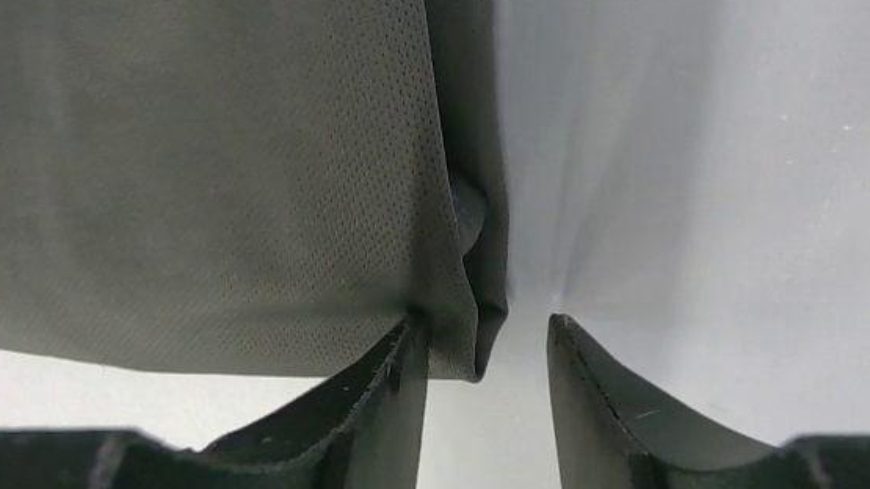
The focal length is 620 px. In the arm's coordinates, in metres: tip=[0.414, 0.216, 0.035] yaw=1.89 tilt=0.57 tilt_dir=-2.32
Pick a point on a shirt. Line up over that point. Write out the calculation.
Shirt: at (217, 110)
Going straight down, the gripper lands at: (486, 326)
Offset right in the image ≈ -0.053 m
Offset up in the image ≈ 0.052 m
Image right, in the arm's axes = (cos(yaw), sin(yaw)) = (cos(1.89), sin(1.89)) = (-0.314, 0.949)
Image up, in the arm's axes = (-sin(yaw), cos(yaw)) = (-0.949, -0.314)
Move = offset right × image right + offset up × image up = -0.053 × (-0.314, 0.949) + 0.052 × (-0.949, -0.314) = (-0.033, -0.067) m
New position = tip + move = (0.414, 0.216) + (-0.033, -0.067) = (0.381, 0.149) m
Length of the move = √((-0.033)² + (-0.067)²) = 0.075 m
Lined up before the move (within 0.02 m)? 0.075 ≥ 0.02, so no
